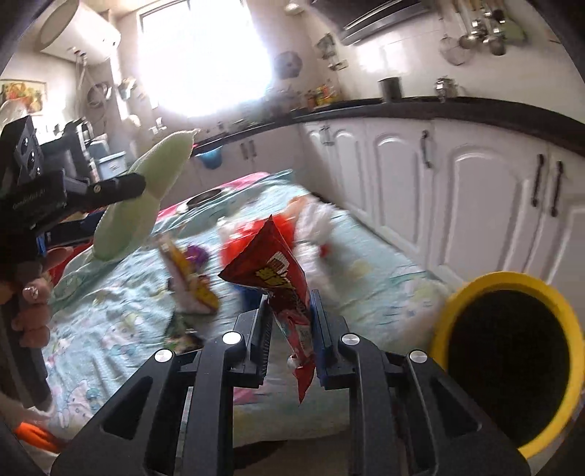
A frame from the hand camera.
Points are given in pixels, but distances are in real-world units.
point-to-point distance the spot at (109,286)–the spot at (376,246) - 529 mm
distance camera to the spot at (199,83) - 1637 mm
distance from camera to the spot at (376,246) - 297 mm
